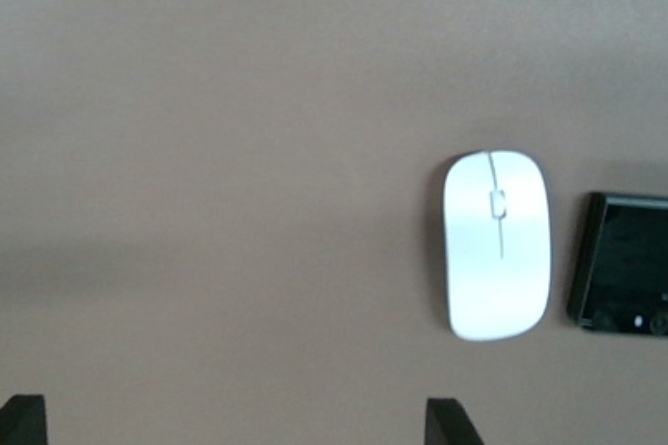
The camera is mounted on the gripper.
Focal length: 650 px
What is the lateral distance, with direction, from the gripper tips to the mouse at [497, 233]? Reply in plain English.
Roughly 13.1 centimeters to the right.

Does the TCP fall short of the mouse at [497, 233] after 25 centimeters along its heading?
No

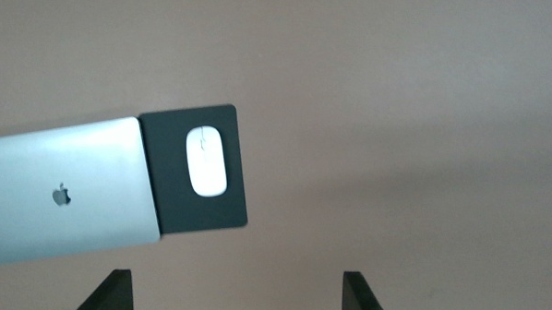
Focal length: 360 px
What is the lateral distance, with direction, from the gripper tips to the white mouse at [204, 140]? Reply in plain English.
Roughly 8.1 centimeters to the left.

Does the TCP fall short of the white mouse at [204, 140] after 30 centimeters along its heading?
Yes

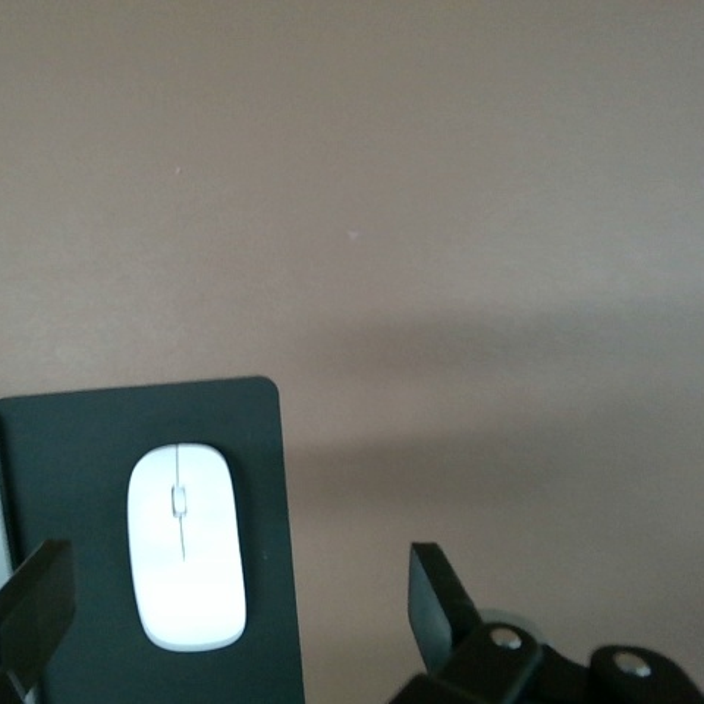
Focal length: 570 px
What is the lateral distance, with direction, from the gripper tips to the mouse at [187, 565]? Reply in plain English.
Roughly 3.9 centimeters to the left.

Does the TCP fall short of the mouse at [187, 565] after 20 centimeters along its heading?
No

